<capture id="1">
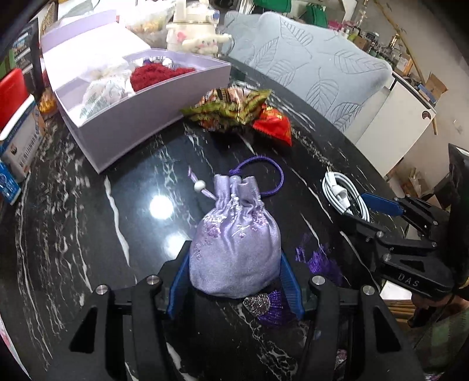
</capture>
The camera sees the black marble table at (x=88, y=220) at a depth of 0.119 m.
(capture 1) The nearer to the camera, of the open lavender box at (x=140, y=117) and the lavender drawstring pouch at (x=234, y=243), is the lavender drawstring pouch.
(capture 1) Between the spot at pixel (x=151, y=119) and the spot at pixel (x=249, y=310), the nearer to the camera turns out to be the spot at pixel (x=249, y=310).
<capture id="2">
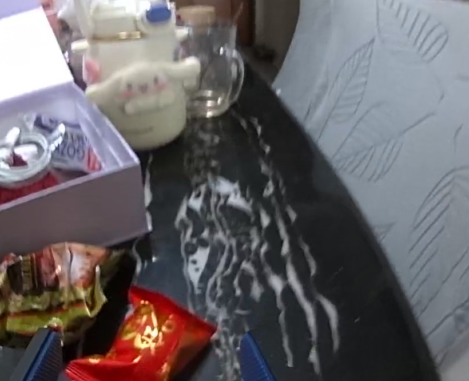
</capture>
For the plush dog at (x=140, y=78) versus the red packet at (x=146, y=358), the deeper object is the plush dog.
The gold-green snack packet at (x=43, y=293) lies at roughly 0.158 m from the camera.
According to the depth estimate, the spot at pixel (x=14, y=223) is 0.184 m from the camera.
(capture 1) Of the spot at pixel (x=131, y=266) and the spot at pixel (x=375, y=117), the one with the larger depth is the spot at pixel (x=375, y=117).
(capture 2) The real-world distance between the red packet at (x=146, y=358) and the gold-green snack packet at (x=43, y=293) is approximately 0.069 m.
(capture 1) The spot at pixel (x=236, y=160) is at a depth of 0.182 m.
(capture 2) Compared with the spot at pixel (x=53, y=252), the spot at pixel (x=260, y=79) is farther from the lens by 0.384 m.
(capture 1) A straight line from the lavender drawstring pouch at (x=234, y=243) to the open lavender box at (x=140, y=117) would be 0.157 m long.
